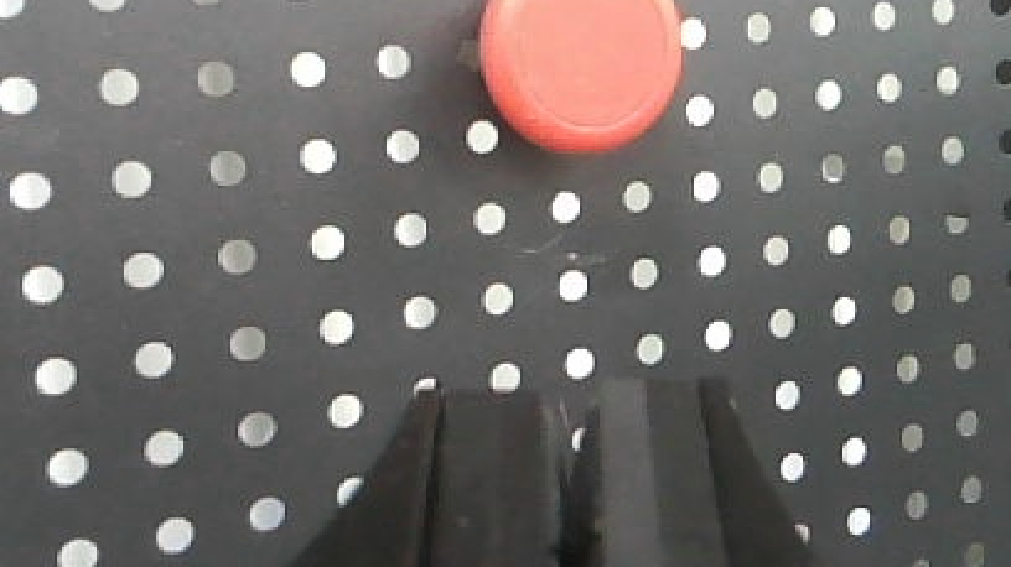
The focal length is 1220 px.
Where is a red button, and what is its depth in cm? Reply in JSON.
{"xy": [583, 45], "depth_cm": 22.5}
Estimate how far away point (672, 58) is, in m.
0.230
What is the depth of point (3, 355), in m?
0.211
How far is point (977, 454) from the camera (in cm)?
29.5
